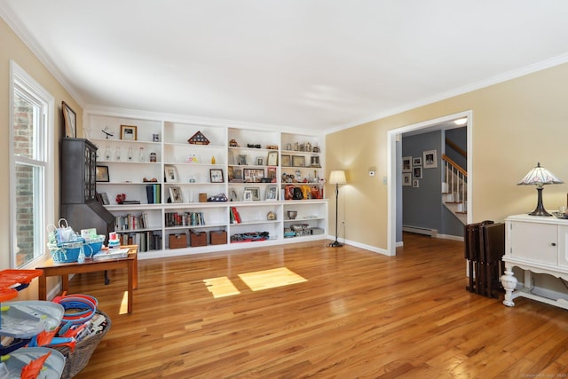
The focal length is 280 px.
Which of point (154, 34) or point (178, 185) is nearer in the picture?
point (154, 34)

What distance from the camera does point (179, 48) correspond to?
259cm

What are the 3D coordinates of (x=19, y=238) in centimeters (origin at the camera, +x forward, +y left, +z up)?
(246, 231, -43)

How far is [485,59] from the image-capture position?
282 cm

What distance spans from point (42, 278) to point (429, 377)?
116 inches

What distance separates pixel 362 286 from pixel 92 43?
363 centimetres

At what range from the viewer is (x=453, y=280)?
3471 millimetres

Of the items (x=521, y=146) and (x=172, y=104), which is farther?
(x=172, y=104)

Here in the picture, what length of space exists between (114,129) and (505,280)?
5.68 meters

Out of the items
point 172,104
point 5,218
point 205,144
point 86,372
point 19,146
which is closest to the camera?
point 86,372

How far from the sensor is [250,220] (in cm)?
566

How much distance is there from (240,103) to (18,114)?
2521 millimetres

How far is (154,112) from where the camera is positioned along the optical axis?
4.73 metres

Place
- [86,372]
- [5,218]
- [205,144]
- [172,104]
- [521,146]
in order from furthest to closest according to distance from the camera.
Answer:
[205,144] → [172,104] → [521,146] → [5,218] → [86,372]

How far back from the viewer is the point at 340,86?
3535 millimetres

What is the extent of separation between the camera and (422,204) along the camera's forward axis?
693 cm

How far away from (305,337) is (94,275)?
307 centimetres

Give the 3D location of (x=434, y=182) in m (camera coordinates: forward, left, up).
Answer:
(6.67, -3.57, 0.17)

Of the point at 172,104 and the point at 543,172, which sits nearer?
the point at 543,172

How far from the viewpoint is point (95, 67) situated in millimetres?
2980

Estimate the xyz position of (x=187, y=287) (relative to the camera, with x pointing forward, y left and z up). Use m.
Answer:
(3.25, 1.11, -1.13)

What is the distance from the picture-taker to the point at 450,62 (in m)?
2.89

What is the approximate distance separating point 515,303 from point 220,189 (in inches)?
180
